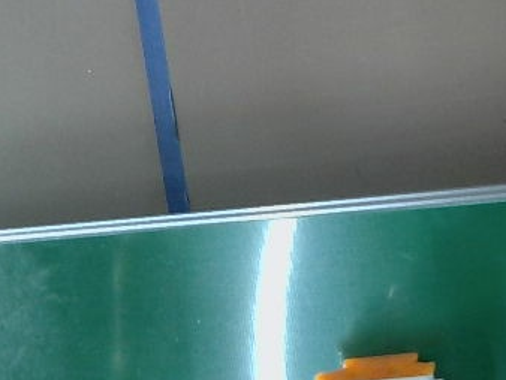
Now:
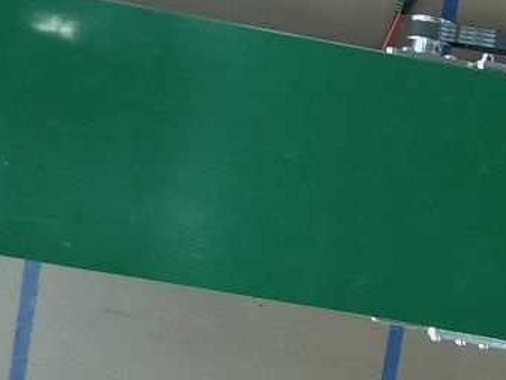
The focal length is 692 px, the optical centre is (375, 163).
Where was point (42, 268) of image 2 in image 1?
out of view
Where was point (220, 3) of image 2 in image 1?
[384, 133]
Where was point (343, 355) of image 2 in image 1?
out of view
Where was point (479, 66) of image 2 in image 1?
out of view
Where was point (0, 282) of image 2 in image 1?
out of view
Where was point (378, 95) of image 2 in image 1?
out of view
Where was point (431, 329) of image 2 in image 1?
out of view
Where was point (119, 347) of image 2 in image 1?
out of view
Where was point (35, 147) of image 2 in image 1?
out of view
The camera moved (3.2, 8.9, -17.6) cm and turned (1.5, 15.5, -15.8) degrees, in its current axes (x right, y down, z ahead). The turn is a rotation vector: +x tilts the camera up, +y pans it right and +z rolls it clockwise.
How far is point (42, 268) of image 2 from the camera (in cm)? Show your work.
Same point in image 1: out of view, so can't triangulate
Depth by eye ≈ 45.8 cm
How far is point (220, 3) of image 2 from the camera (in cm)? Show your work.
Same point in image 1: (384, 133)
Lens distortion: small
Without the rotation = (384, 133) rotated by (-1.5, -15.5, 15.8) degrees = (201, 128)
Shift in y = 128 − 3 = 125 px
Pixels from centre = 128 − 163 = -35 px
Depth = (focal length × move down − pixels from centre × move ahead) / shift = (692 × 8.9 − (-35) × (-17.6)) / 125 = (6158.8 − 616) / 125 = 5542.8 / 125 = 44.3 cm
